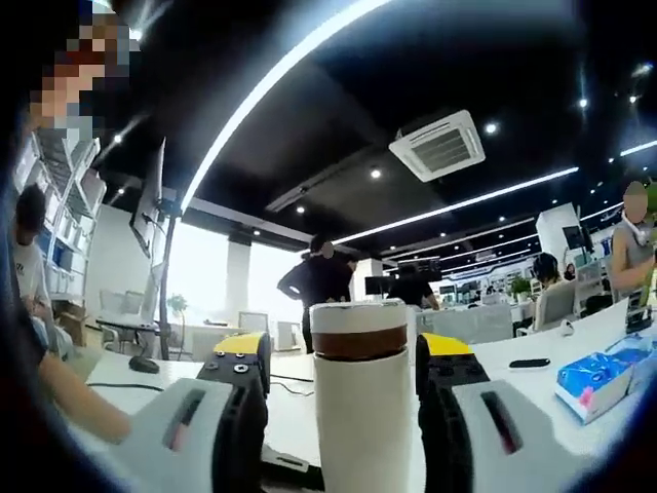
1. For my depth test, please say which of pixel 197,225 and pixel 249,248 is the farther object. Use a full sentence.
For pixel 197,225 versus pixel 249,248, the deeper object is pixel 249,248.
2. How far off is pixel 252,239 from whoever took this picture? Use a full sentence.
Measured from the camera, pixel 252,239 is 5.16 metres away.
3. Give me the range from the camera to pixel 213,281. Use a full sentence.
Relative to the camera, pixel 213,281 sits at a depth of 4.04 metres.
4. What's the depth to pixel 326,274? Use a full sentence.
Pixel 326,274 appears at a camera distance of 1.98 metres.
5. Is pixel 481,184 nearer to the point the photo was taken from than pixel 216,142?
No.
